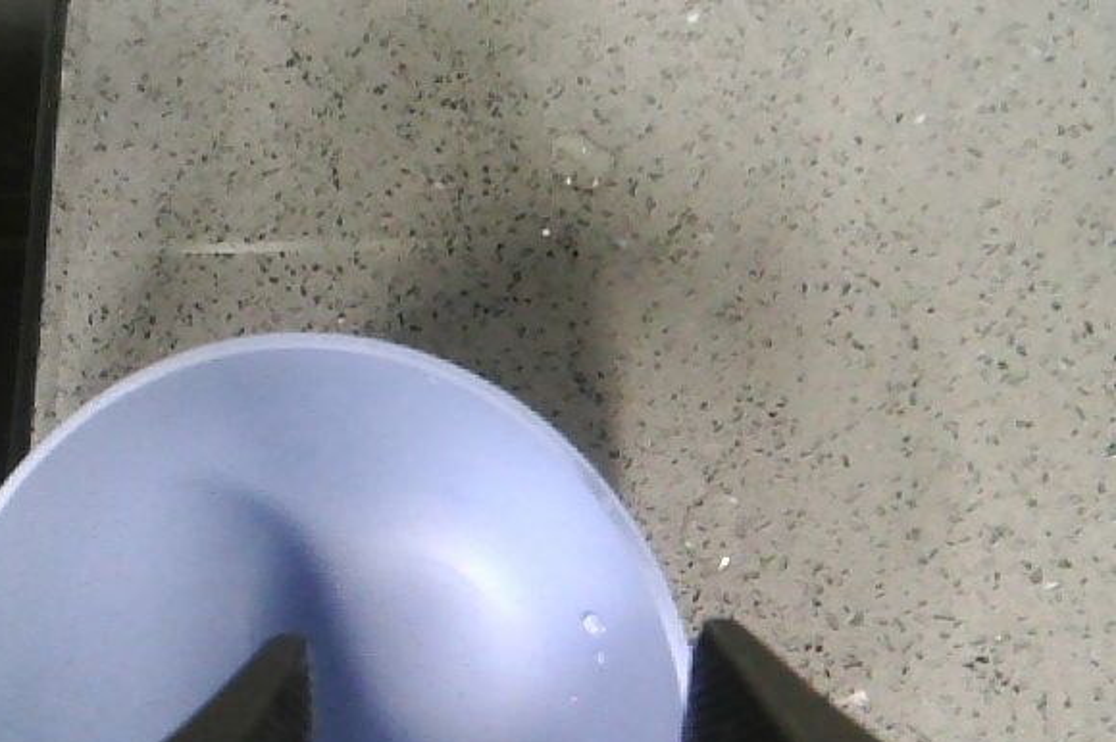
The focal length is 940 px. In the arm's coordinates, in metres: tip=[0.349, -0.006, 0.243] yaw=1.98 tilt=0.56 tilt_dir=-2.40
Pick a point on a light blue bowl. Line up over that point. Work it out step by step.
Light blue bowl: pixel (343, 491)
Going straight down, the gripper lands at: (598, 650)
Error right in the picture ≈ -0.058 m
Error up in the picture ≈ 0.038 m
Picture right, in the arm's axes = (cos(yaw), sin(yaw)) = (cos(1.98), sin(1.98)) = (-0.398, 0.917)
Picture up, in the arm's axes = (-sin(yaw), cos(yaw)) = (-0.917, -0.398)
Move = error right · picture right + error up · picture up = -0.058 · (-0.398, 0.917) + 0.038 · (-0.917, -0.398) = (-0.012, -0.068) m
Target = tip + move = (0.349, -0.006) + (-0.012, -0.068) = (0.337, -0.074) m
Length of the move = √((-0.012)² + (-0.068)²) = 0.069 m
Lined up already (within 0.02 m)? 0.069 ≥ 0.02, so no
